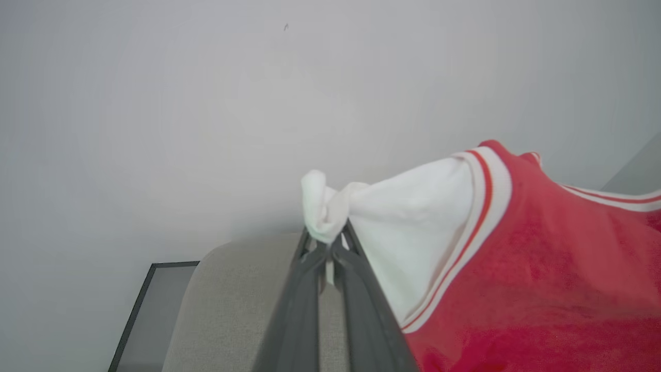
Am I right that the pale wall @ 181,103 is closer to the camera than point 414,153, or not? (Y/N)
Y
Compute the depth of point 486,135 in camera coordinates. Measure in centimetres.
47.3 centimeters
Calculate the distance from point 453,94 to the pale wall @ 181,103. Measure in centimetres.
45.0 centimeters
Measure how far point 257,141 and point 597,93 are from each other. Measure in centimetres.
60.6 centimeters
